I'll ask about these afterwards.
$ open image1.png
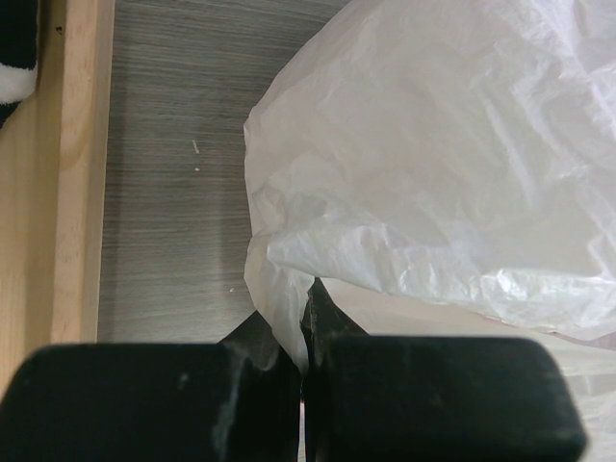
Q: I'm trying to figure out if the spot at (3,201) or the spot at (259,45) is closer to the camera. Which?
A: the spot at (3,201)
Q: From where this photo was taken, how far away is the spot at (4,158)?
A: approximately 25.3 centimetres
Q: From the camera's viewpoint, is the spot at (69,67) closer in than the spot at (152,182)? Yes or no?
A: yes
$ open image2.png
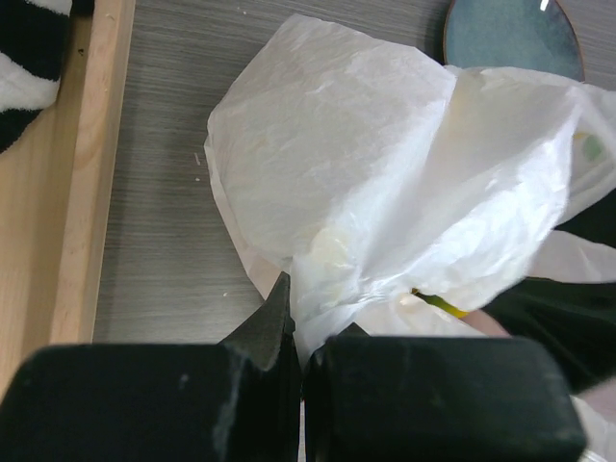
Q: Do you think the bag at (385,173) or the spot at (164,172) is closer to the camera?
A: the bag at (385,173)
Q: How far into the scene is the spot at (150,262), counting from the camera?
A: approximately 30.6 centimetres
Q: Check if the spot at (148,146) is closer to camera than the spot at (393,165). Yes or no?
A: no
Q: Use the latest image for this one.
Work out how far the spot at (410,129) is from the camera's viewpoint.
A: approximately 15.4 centimetres
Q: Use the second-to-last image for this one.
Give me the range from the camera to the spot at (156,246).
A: approximately 29.2 centimetres
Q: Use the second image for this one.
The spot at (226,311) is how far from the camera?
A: approximately 32.6 centimetres
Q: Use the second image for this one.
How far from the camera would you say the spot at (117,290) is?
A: approximately 29.7 centimetres
